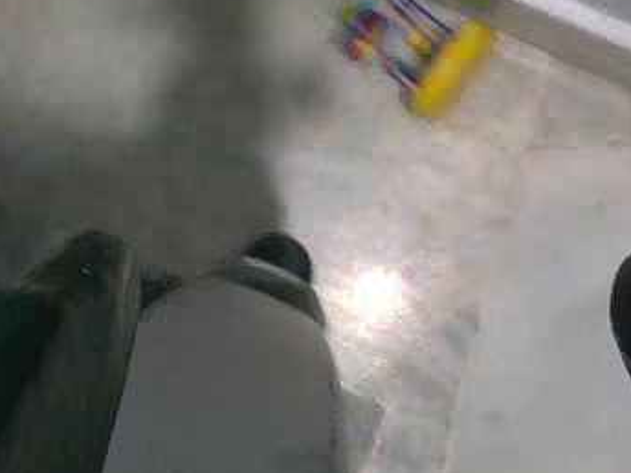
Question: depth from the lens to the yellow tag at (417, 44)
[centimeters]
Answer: 58.4

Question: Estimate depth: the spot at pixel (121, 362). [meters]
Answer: 0.097

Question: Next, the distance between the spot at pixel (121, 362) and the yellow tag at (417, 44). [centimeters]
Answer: 52.5

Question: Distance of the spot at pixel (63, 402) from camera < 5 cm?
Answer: No.

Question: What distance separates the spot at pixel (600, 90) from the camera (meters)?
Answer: 0.605

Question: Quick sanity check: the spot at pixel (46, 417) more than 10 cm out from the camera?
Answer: No.

